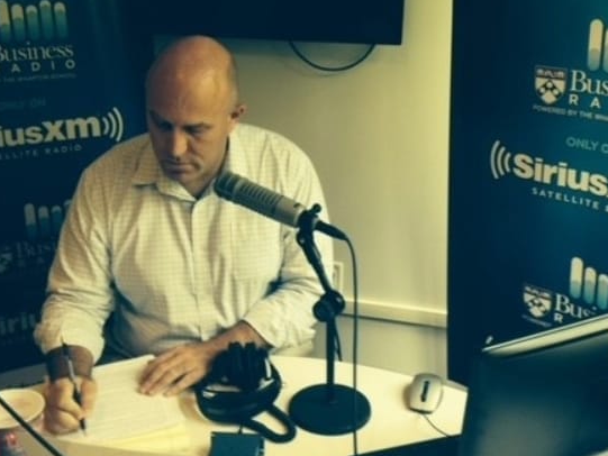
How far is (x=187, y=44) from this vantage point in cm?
189

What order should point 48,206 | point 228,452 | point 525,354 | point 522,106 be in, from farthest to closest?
1. point 48,206
2. point 522,106
3. point 228,452
4. point 525,354

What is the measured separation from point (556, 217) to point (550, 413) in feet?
3.49

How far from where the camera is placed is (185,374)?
1.65 m

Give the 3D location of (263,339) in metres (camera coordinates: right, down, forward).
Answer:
(-0.09, 0.25, 1.91)

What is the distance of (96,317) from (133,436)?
20.7 inches

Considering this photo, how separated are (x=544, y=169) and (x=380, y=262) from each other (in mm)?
744

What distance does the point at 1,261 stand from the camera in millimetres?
2532

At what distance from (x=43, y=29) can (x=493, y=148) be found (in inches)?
50.4

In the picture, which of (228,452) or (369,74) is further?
(369,74)

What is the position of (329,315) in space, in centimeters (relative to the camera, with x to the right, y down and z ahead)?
(4, 15, 150)

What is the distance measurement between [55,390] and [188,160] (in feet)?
1.99

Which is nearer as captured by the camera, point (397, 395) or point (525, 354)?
point (525, 354)

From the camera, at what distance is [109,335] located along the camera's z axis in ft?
6.97

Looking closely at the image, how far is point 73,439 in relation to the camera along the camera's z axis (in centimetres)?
144

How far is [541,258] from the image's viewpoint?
2.24m

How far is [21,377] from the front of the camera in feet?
8.88

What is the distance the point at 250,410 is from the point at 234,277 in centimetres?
48

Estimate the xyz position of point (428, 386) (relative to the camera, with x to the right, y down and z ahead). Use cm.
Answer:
(23, 30, 162)

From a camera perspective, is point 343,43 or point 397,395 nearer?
point 397,395

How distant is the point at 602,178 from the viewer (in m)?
2.07

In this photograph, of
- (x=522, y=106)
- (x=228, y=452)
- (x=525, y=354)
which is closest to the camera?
(x=525, y=354)

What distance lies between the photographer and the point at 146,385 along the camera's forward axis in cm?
161
